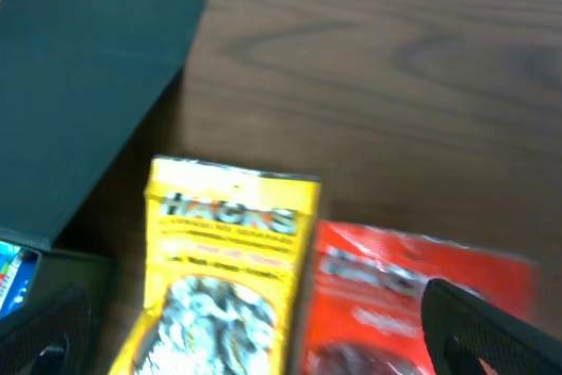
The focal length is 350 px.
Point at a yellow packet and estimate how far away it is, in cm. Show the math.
Pixel: (230, 214)
Opposite edges: (147, 263), (294, 291)
Size in the image = sqrt((294 - 147)**2 + (291 - 263)**2) = 150 px
True size ~ 9.6 cm
Depth = focal length * true size / size in the image = 350 * 9.6 / 150 = 22.4 cm
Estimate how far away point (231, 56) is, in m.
0.285
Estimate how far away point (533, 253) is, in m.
0.222
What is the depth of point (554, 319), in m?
0.211
